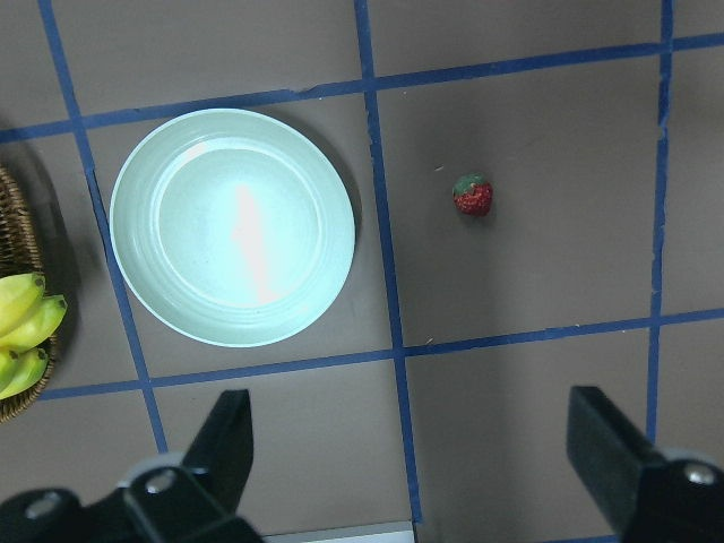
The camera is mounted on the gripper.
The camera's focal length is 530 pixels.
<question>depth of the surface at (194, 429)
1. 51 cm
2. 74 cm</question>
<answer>1</answer>
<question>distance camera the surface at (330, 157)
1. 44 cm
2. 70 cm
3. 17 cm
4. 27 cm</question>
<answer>1</answer>
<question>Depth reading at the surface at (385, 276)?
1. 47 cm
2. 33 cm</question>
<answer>1</answer>
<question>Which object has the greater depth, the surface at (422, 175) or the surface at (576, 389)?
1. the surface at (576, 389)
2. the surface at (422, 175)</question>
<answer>2</answer>
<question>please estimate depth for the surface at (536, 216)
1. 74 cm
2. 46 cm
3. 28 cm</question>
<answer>2</answer>
